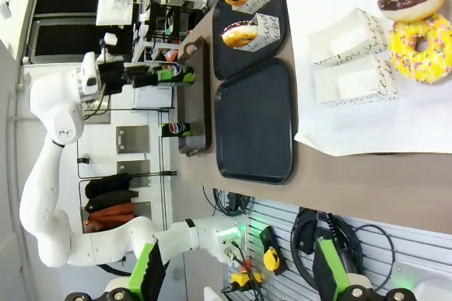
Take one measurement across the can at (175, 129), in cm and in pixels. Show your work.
Actual span ≈ 11.8 cm
Edge pixels: (158, 130), (190, 129)
Span in pixels = √((190 − 158)² + (130 − 129)²) = 32 px
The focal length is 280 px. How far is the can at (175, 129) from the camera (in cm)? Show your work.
Distance = focal length × actual span / span in pixels = 280 × 11.8 / 32 = 103.2 cm
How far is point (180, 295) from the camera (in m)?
4.974
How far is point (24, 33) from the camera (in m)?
2.958
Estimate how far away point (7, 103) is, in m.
2.855
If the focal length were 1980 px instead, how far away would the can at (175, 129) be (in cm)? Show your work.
Distance = focal length × actual span / span in pixels = 1980 × 11.8 / 32 = 730.1 cm
